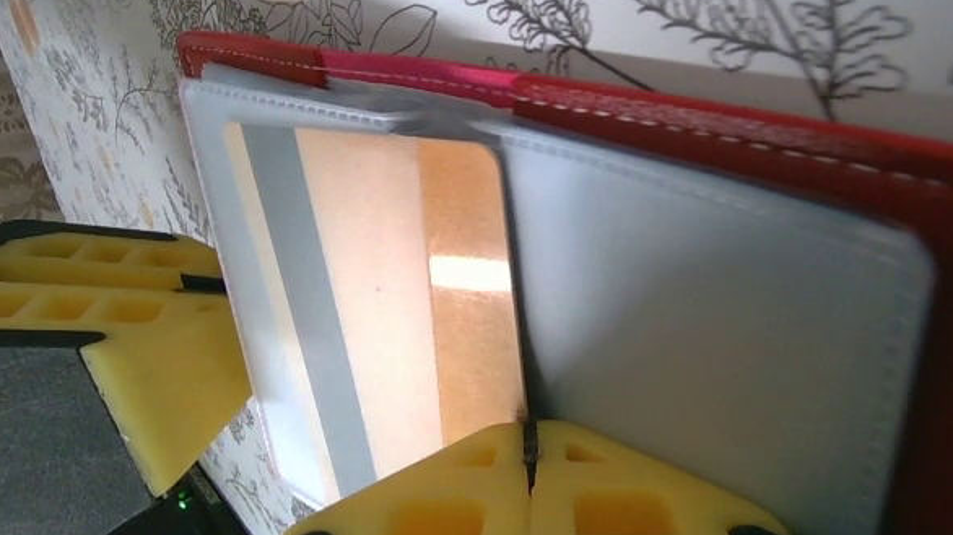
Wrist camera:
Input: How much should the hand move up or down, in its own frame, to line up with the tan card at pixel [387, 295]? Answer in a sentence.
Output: The up/down move of the end effector in its own frame that lines it up with the tan card at pixel [387, 295] is 2.0 centimeters up.
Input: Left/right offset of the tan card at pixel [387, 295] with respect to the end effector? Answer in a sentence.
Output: Measured sideways from the fingers, the position of the tan card at pixel [387, 295] is 2.1 centimeters to the left.
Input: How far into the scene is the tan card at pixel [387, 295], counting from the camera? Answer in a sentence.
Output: The tan card at pixel [387, 295] lies at roughly 9.6 centimeters from the camera.
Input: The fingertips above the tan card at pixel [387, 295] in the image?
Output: No.
